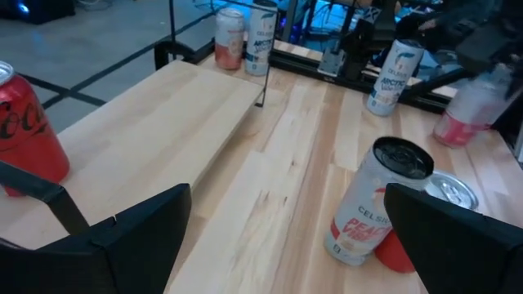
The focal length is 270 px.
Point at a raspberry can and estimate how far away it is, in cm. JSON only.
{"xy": [227, 37], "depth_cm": 58.5}
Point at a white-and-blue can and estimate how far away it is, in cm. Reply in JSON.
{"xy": [262, 24], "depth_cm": 55.8}
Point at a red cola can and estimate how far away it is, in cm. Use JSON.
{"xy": [31, 150], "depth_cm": 24.5}
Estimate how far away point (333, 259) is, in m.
0.320
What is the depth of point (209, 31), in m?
3.091
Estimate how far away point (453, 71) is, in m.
0.583
